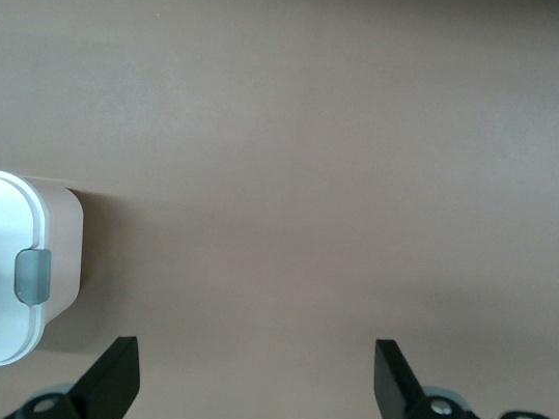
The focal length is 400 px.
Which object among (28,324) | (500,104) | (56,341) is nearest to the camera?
(28,324)

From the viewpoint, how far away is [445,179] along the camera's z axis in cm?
58.7

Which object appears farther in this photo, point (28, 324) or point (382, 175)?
point (382, 175)

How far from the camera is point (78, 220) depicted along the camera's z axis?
0.588 meters

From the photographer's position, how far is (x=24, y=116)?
2.000 feet

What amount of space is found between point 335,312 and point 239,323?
149mm

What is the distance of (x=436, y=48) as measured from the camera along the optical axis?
0.572 meters

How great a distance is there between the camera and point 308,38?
1.901 feet

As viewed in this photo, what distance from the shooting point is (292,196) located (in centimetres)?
60.1

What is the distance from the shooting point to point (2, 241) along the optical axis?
1.539 ft

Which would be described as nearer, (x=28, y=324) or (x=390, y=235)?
(x=28, y=324)

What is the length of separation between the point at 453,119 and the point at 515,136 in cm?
9.5

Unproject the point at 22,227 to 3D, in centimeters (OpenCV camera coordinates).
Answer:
(-29.8, 2.1, 46.8)

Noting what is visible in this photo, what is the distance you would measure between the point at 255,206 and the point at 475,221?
329 mm

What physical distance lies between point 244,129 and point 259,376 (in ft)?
1.253

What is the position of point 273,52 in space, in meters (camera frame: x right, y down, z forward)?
(-0.009, -0.230, 0.584)

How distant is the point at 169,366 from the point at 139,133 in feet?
1.194

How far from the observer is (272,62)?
585mm

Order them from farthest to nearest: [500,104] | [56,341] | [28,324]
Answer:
[56,341] > [500,104] > [28,324]

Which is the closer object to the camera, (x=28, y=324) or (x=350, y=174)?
(x=28, y=324)

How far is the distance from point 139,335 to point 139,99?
1.192 ft

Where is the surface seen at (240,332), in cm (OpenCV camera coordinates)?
(-6.0, 19.0, 62.3)

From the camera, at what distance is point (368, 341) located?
614 mm
